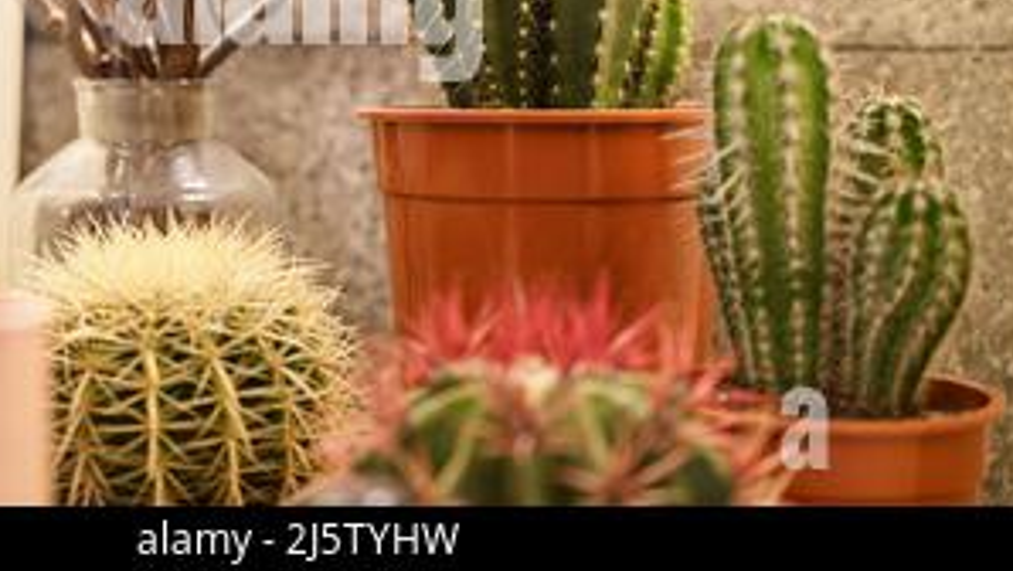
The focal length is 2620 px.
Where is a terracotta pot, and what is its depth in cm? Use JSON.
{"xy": [545, 209], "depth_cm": 106.2}
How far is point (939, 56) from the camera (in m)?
1.289
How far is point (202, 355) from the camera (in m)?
1.005
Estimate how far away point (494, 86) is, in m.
1.103
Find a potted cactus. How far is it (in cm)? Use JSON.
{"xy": [528, 1], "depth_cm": 109.2}
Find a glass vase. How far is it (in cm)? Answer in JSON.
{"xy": [137, 171], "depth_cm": 117.6}
